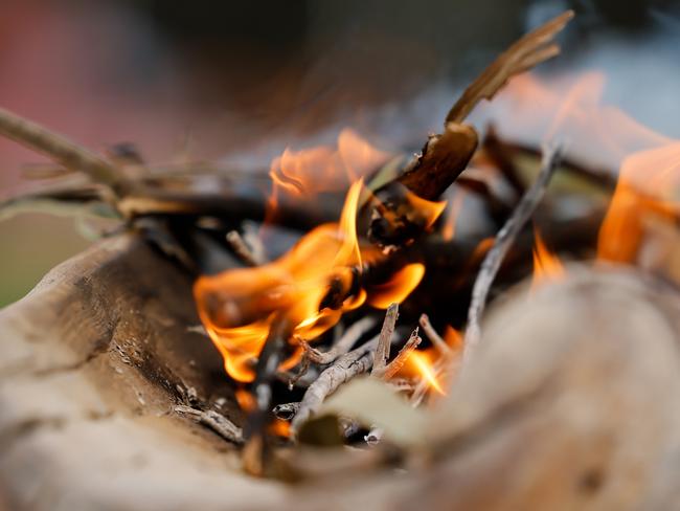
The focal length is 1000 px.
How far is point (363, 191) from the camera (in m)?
0.413
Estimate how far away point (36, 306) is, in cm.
33.3
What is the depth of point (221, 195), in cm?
46.7
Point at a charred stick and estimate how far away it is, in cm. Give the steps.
Position in the image: (455, 140)
Edges: (374, 241), (570, 10)
Size in the image = sqrt((570 - 374)^2 + (241 - 10)^2) = 303 px
Actual size: about 11.6 cm
Distance from the camera = focal length * actual size / size in the image = 1000 * 11.6 / 303 = 38.3 cm
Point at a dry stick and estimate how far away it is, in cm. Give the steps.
Position in the image: (502, 250)
Edges: (462, 368), (554, 146)
Size in the image = sqrt((554 - 462)^2 + (368 - 146)^2) = 240 px
Actual size: about 9.8 cm
Distance from the camera = focal length * actual size / size in the image = 1000 * 9.8 / 240 = 40.8 cm
